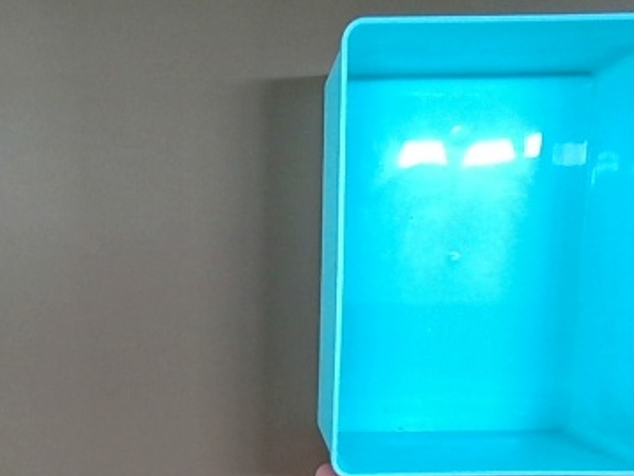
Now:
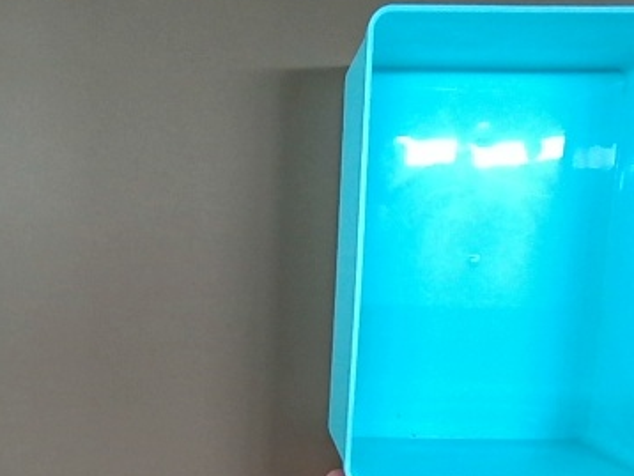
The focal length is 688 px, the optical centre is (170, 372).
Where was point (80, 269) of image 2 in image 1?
[74, 276]
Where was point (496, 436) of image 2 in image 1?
[480, 427]
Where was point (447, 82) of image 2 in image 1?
[423, 87]
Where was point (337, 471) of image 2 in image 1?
[326, 465]
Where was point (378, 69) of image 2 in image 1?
[354, 78]
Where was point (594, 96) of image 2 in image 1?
[564, 98]
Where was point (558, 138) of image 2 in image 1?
[536, 137]
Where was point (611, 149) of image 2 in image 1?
[583, 147]
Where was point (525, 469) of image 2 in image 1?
[506, 458]
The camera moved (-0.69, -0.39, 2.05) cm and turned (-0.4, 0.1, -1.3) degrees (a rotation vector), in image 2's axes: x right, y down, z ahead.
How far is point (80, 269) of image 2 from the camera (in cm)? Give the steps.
Match in image 1: (74, 276)
Lens distortion: small
With the camera's turn undone = (74, 276) rotated by (0.4, -0.1, 1.3) degrees = (75, 269)
Disparity in x = 75 - 80 = -5 px, too small to triangulate
Estimated depth ≈ 55.9 cm
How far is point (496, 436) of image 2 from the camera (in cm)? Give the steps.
Match in image 1: (480, 427)
Lens distortion: small
With the camera's turn undone = (480, 427) rotated by (0.4, -0.1, 1.3) degrees = (477, 429)
Disparity in x = 477 - 496 = -19 px
Pixels from centre = 477 - 170 = 307 px
Depth = (focal length * move right - pixels from centre * move ahead) / disparity = (688 * (-0.69) - 307 * 2.05) / (-19) = (-474.72 - 629.35) / (-19) = -1104.07 / (-19) = 58.1 cm
